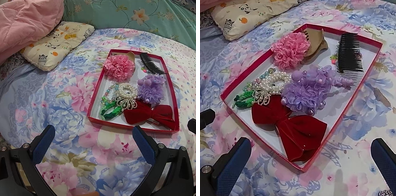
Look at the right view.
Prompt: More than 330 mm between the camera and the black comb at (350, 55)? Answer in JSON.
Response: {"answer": false}

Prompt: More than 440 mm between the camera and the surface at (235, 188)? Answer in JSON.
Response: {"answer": false}

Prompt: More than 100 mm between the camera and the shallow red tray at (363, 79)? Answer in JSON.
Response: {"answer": true}

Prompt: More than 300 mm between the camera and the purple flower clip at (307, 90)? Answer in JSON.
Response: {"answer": false}

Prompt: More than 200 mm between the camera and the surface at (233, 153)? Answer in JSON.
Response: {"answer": false}

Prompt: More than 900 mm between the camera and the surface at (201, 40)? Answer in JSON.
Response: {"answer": false}

